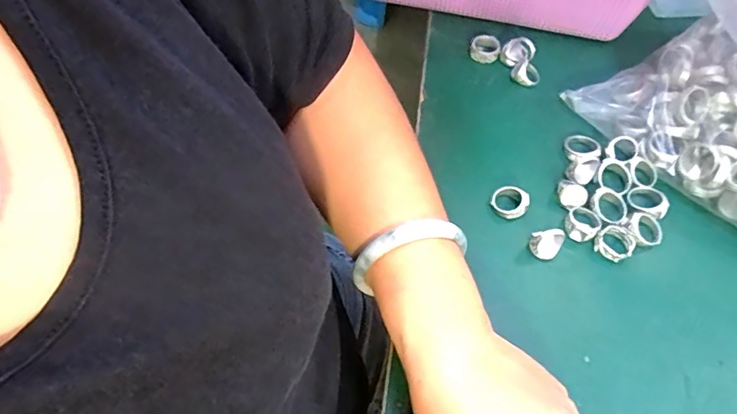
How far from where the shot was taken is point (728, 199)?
353 millimetres

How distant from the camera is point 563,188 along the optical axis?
0.35m

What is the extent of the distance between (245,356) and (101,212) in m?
0.07

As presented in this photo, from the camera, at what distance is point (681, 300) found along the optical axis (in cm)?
32.4

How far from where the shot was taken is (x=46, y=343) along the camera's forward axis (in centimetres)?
14.1

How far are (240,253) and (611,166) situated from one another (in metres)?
0.30

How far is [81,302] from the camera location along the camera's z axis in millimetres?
149

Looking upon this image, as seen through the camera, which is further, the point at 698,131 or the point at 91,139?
the point at 698,131

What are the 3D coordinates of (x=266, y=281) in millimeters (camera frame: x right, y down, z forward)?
(-39, 28, 189)

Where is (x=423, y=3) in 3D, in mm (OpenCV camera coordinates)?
(50, -187, 456)

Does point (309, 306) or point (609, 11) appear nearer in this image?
point (309, 306)

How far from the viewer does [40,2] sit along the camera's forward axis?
146 millimetres

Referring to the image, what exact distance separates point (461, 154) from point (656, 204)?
0.14 metres

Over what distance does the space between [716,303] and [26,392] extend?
370 millimetres

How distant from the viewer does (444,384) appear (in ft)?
0.76

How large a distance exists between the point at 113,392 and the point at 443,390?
14.2cm

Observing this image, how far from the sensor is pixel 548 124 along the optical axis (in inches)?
15.85

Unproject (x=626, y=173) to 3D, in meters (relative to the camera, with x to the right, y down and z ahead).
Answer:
(0.191, -0.025, 0.368)

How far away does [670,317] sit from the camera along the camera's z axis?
0.32 metres

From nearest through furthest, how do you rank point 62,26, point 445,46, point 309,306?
point 62,26, point 309,306, point 445,46

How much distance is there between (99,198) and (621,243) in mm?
317

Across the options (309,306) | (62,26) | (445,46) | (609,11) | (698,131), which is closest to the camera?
(62,26)

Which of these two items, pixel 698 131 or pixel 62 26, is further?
pixel 698 131
